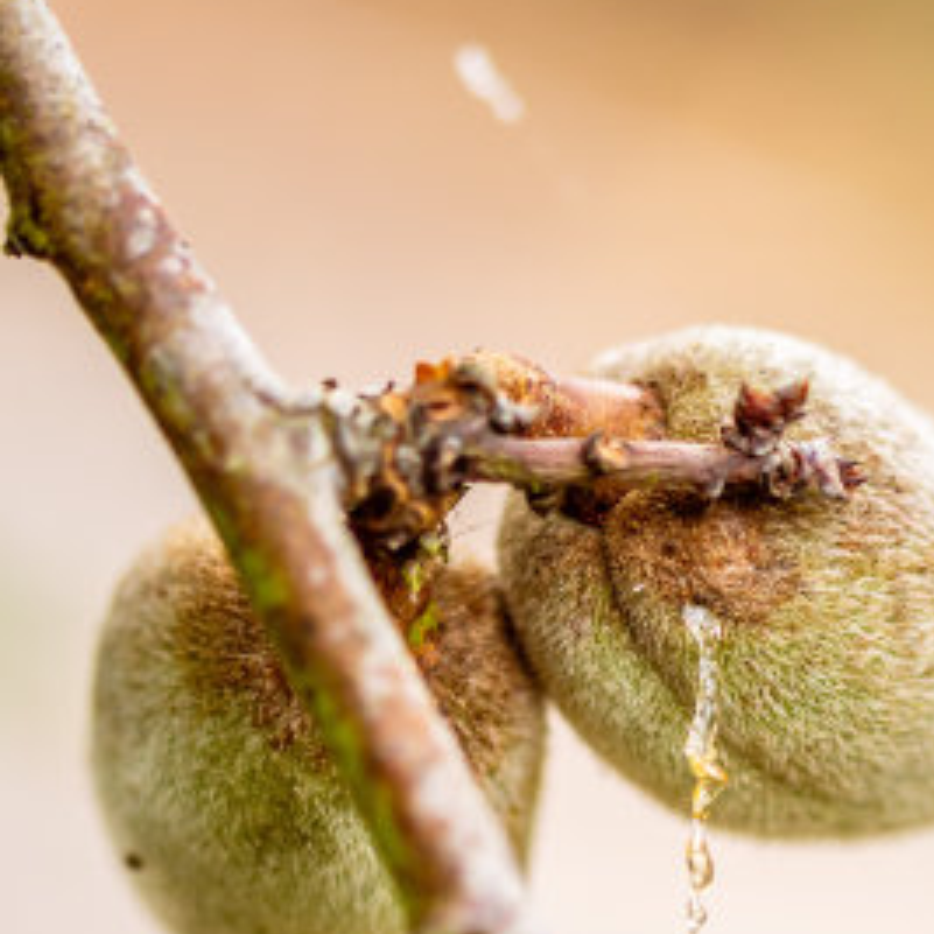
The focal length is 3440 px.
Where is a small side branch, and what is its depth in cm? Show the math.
Location: (550, 446)
Edges: (334, 446), (858, 473)
Apparent size = √((858 - 334)² + (473 - 446)²) = 525 px
Real size ≈ 2.8 cm
Depth = focal length × real size / apparent size = 3440 × 2.8 / 525 = 18.3 cm
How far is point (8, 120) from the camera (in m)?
0.178
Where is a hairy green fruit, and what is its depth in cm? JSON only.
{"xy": [802, 606], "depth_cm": 20.3}
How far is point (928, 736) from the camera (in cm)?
21.0
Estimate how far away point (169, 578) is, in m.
0.216
